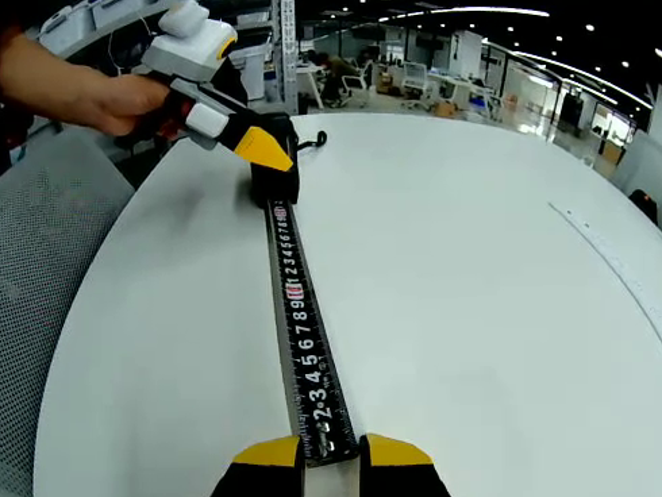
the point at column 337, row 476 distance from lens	3.9 in
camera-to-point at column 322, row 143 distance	16.5 in
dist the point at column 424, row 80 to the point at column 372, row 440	201.4 in
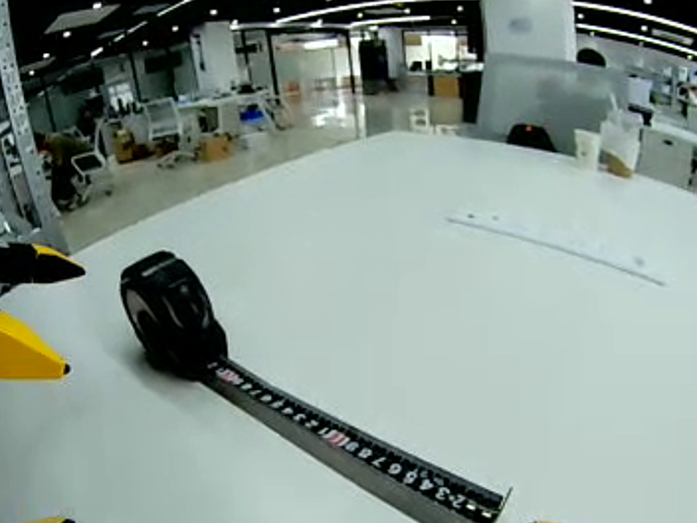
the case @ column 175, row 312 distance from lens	10.6 in
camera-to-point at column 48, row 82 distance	171.2 in
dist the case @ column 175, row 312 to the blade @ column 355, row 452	6.1 in
